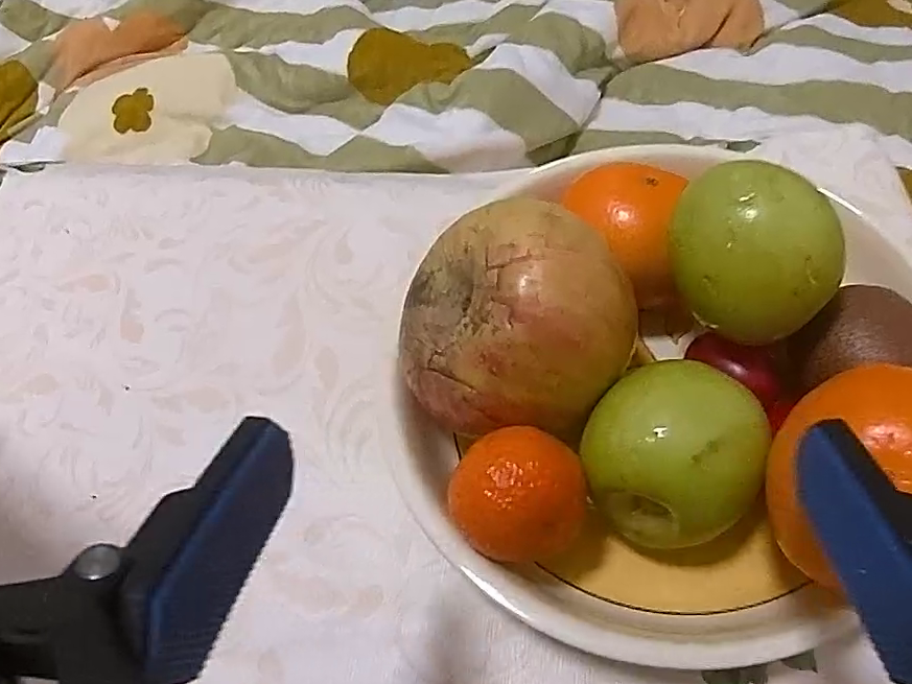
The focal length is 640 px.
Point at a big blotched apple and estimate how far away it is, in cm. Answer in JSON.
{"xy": [518, 336], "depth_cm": 16.0}
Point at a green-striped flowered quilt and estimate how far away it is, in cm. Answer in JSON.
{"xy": [435, 60], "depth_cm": 68.7}
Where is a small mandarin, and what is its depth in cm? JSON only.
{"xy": [518, 493], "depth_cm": 14.8}
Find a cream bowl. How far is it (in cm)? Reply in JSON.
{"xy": [758, 634], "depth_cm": 13.6}
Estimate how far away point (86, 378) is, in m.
0.230
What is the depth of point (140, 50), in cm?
79.2
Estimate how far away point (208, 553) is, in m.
0.073
